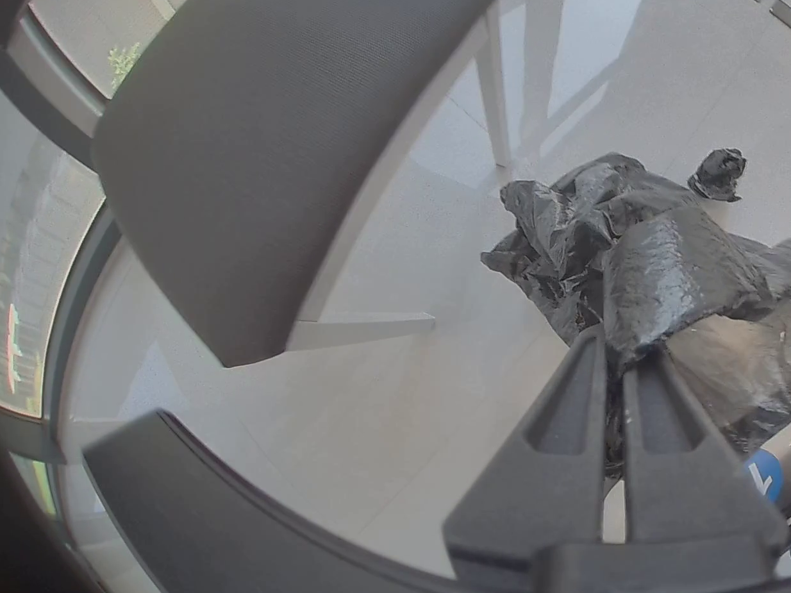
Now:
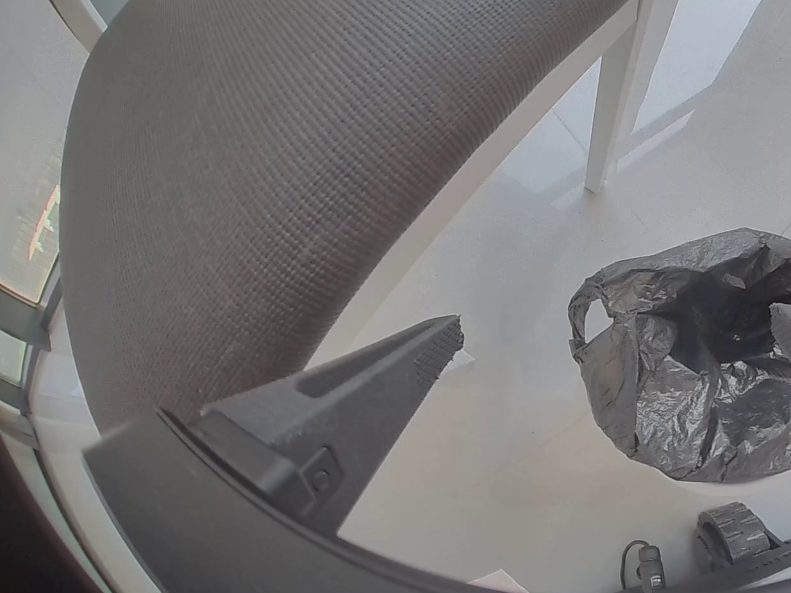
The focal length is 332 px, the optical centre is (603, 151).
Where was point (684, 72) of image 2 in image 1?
[567, 54]
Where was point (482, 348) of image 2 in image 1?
[438, 308]
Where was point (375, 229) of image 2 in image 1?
[365, 160]
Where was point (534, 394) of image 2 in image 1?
[487, 334]
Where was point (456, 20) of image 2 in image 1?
[381, 74]
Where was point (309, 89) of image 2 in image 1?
[328, 112]
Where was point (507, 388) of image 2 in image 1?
[465, 334]
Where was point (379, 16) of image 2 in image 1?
[348, 78]
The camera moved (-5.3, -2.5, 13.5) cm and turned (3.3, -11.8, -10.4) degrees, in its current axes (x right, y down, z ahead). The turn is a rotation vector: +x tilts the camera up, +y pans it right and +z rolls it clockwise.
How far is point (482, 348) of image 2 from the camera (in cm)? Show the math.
Same point in image 1: (438, 308)
Lens distortion: too large to triangulate
Depth ≈ 41.0 cm
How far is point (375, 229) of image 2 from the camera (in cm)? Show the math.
Same point in image 1: (365, 160)
Lens distortion: too large to triangulate
Depth ≈ 6.7 cm
